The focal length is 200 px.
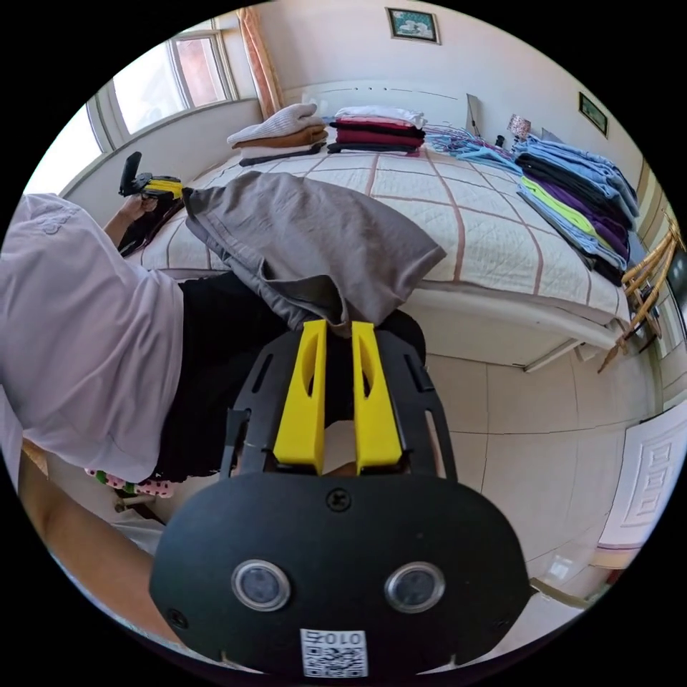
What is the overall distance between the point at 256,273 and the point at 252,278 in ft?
0.035

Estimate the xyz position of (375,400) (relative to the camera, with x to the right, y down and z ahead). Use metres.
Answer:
(0.013, 0.019, 0.077)

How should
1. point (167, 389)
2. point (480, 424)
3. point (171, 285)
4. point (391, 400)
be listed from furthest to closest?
1. point (480, 424)
2. point (171, 285)
3. point (167, 389)
4. point (391, 400)

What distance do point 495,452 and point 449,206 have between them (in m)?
0.844

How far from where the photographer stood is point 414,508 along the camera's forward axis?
4.2 centimetres

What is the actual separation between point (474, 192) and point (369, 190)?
27.9 cm

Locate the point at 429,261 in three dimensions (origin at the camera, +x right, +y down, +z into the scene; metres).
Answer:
(0.135, -0.139, 0.278)

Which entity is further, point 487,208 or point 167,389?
point 487,208

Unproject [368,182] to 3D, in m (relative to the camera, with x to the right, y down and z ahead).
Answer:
(0.057, -0.382, 0.358)

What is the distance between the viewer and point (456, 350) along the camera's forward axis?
0.707 m

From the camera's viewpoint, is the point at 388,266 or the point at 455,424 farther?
the point at 455,424

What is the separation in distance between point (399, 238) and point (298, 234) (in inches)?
6.58

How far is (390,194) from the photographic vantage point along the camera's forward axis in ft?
1.086

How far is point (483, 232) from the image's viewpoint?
0.915ft

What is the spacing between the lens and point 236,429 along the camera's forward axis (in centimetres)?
6.6

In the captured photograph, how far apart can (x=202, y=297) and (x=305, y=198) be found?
0.883 feet

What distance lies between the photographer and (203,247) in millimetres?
381

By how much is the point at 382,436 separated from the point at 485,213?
0.485 meters

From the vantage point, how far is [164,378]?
218 millimetres

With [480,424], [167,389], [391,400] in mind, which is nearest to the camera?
[391,400]

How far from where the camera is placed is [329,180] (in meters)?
0.374

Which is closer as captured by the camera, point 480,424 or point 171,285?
point 171,285

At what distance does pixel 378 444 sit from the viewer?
0.207 feet
